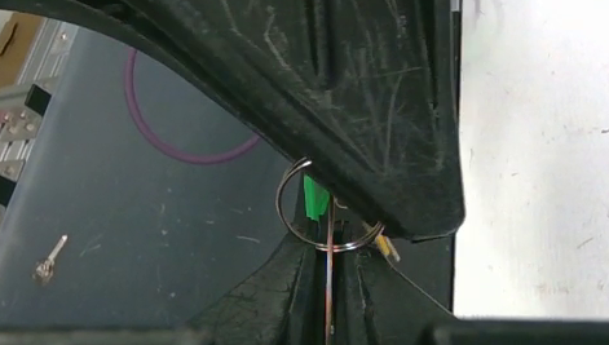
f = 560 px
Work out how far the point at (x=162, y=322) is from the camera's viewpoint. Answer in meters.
0.485 m
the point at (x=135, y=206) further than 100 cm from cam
No
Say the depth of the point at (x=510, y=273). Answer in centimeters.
37.5 cm
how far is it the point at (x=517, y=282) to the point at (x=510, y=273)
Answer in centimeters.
0.8 cm
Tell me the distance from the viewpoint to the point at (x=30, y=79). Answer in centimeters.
75.4 cm
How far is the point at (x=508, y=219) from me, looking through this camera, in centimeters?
39.3 cm
